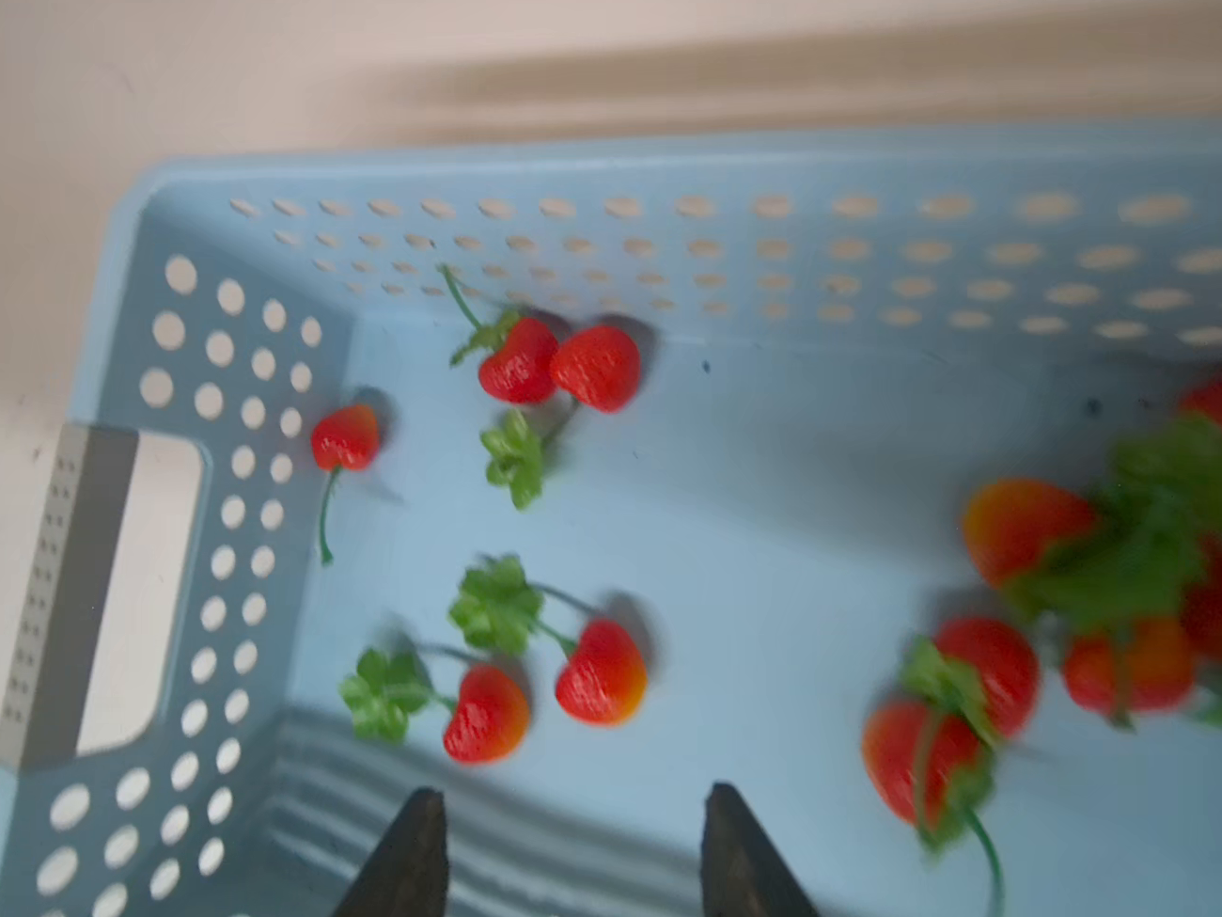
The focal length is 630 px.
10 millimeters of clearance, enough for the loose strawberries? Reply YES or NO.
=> NO
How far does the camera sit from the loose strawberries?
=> I'd estimate 177 millimeters.
